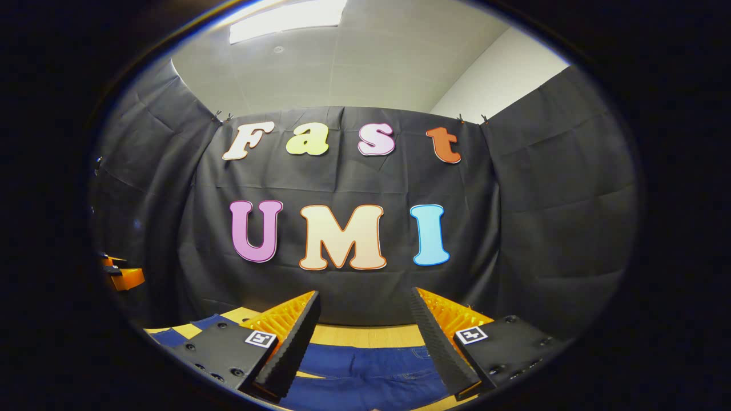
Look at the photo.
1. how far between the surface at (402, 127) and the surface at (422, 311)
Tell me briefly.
It's about 90.0 cm.
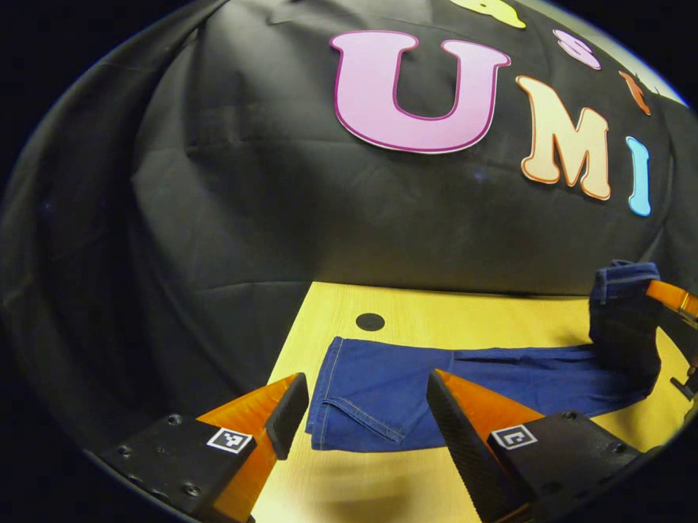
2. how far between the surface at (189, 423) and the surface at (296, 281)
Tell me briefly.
It's about 51.4 cm.
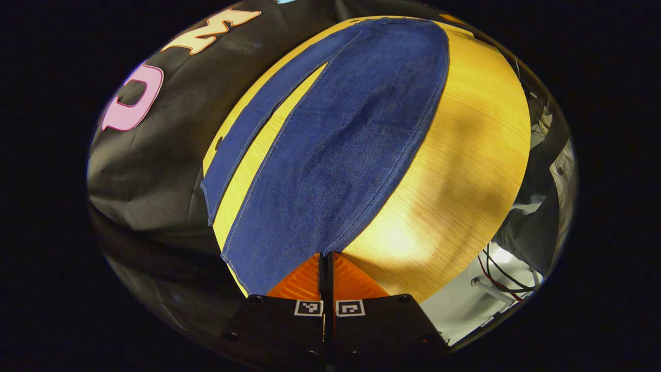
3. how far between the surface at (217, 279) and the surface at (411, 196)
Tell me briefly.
It's about 70.1 cm.
